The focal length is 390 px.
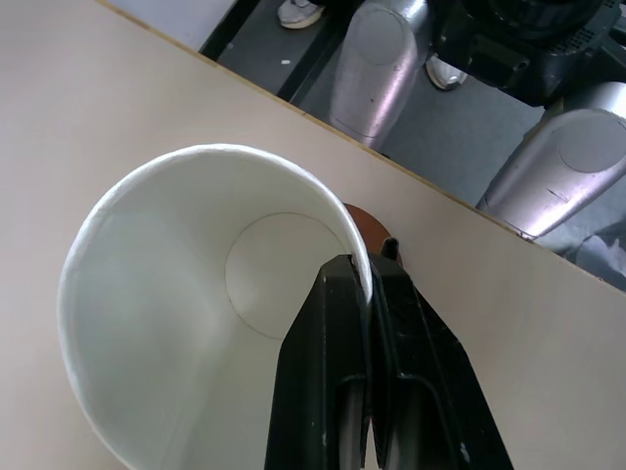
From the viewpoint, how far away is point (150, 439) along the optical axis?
86 mm

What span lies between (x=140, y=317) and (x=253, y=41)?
1057mm

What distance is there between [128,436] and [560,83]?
1.446 ft

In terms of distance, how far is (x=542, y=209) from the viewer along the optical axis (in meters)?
0.421

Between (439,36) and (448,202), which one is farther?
(439,36)

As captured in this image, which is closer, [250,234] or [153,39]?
[250,234]

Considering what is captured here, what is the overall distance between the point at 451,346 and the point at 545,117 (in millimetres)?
414

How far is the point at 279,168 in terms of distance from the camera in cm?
7.7

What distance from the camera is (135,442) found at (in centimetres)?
8.2

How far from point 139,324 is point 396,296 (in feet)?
0.233

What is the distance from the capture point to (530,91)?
38.3 cm

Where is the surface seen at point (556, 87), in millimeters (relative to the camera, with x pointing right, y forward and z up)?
(236, 370, 145)

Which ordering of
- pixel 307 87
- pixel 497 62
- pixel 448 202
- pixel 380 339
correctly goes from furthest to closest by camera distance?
pixel 307 87 → pixel 497 62 → pixel 448 202 → pixel 380 339

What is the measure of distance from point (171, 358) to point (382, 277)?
2.88 inches

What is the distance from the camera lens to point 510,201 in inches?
17.59

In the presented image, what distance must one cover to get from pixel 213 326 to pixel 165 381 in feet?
0.110

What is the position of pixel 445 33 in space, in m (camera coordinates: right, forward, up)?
(0.135, 0.390, 0.207)

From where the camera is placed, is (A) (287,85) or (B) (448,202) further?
(A) (287,85)

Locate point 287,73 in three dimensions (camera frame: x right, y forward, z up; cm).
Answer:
(-6.7, 98.3, 41.7)

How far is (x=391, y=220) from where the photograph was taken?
27.3 cm

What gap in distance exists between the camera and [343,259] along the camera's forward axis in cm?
8.1

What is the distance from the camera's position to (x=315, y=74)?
96.8cm

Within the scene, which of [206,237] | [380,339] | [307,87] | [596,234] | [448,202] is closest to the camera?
[380,339]
